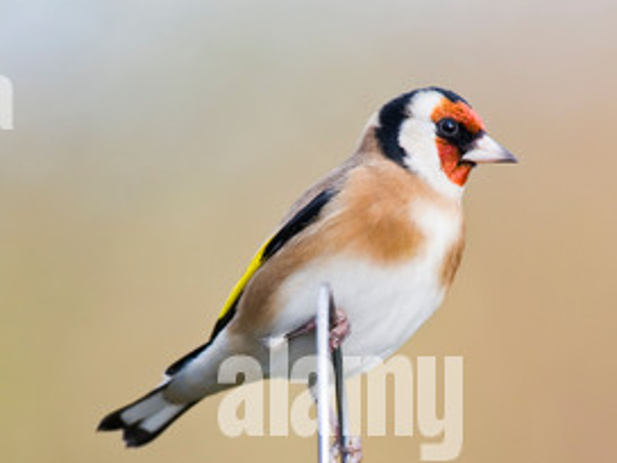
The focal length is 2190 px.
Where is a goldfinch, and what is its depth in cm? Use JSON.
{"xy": [350, 253], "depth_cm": 61.8}
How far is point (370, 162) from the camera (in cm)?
64.6
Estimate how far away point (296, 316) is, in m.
0.614
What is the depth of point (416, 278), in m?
0.622
